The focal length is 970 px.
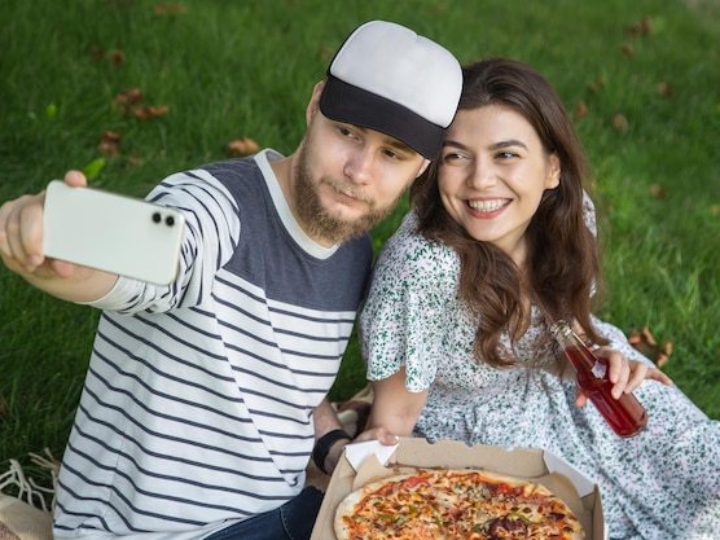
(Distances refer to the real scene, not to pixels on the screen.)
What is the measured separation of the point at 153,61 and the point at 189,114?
54 centimetres

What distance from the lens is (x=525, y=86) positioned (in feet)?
9.38

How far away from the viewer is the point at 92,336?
11.8 ft

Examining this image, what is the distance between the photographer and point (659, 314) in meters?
4.43

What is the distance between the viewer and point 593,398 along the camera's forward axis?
2852mm

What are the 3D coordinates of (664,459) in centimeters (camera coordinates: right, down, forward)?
(101, 62, 318)

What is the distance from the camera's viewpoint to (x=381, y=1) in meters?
7.21

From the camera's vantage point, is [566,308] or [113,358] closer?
[113,358]

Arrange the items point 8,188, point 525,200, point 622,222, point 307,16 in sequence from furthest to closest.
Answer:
point 307,16, point 622,222, point 8,188, point 525,200

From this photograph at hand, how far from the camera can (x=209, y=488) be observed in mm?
2569

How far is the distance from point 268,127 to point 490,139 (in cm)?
253

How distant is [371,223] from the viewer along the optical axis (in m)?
2.64

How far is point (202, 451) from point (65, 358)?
1.16 m

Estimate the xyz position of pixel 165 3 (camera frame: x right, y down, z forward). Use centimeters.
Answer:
(-122, -168, 608)

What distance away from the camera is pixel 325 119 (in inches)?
101

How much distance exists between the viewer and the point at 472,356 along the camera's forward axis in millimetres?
2998

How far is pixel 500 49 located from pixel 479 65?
3.91 metres

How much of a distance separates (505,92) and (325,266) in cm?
75

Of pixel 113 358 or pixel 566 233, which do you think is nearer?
pixel 113 358

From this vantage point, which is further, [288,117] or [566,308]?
[288,117]

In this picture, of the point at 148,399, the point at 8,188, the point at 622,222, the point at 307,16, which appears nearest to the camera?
the point at 148,399

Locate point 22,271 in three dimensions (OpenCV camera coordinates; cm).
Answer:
(-60, 0, 172)

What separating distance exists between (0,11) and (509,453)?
4.08 m
